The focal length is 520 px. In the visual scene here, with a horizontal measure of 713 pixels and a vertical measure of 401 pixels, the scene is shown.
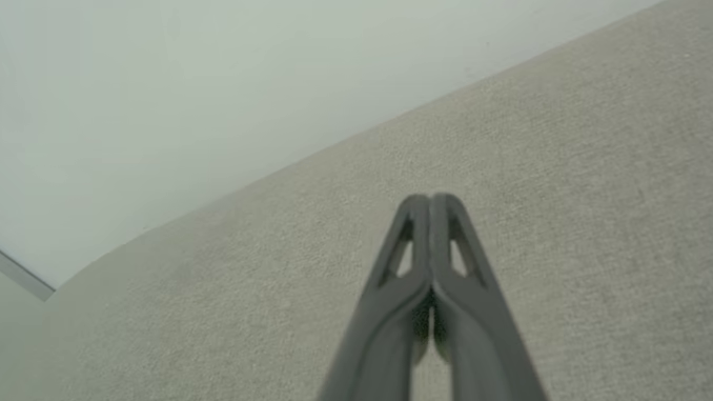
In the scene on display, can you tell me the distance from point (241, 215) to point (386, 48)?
0.913 ft

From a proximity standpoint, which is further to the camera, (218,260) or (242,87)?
(242,87)

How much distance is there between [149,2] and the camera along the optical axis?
2.236 feet

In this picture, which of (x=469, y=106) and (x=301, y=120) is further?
(x=301, y=120)

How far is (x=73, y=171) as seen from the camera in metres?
0.911

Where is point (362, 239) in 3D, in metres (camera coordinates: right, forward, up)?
(0.005, 0.368, -0.027)

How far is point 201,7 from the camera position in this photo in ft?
2.192

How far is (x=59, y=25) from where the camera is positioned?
2.411ft

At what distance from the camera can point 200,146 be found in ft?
2.669

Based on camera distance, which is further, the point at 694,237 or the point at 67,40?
the point at 67,40

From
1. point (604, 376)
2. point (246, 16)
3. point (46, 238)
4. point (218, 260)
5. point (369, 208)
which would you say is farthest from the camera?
point (46, 238)

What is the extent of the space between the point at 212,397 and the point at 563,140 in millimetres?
274

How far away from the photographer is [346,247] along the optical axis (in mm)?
371

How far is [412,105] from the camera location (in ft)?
2.258

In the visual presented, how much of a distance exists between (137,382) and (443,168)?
0.276 m

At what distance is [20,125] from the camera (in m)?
0.871

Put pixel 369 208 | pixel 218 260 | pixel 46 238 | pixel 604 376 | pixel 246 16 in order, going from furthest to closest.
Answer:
pixel 46 238 → pixel 246 16 → pixel 218 260 → pixel 369 208 → pixel 604 376

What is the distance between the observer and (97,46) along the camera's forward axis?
0.742 metres

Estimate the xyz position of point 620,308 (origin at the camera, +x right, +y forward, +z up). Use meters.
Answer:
(0.116, 0.214, -0.048)

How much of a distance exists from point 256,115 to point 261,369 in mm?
488

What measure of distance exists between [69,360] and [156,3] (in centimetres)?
43.2

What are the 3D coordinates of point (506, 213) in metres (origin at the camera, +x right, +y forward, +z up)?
(0.089, 0.298, -0.007)

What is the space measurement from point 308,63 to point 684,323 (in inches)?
22.64
